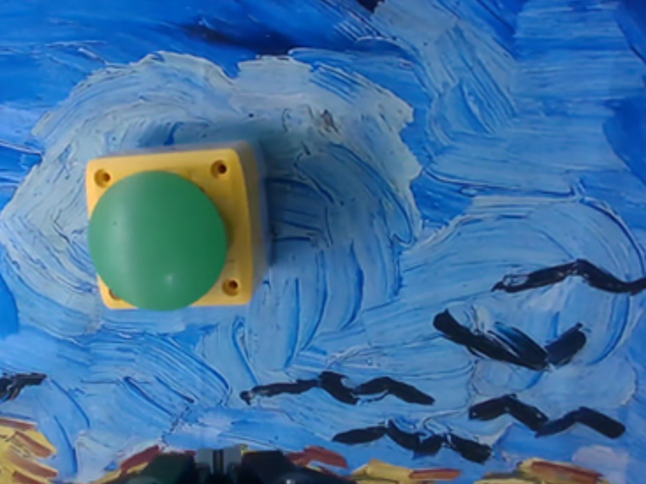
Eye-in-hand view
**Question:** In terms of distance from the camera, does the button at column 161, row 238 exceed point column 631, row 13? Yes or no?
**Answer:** no

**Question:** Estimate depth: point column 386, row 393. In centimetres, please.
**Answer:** about 40.9 centimetres

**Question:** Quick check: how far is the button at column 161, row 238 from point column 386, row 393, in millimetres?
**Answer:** about 156 millimetres

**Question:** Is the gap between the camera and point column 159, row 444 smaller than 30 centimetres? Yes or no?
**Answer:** no

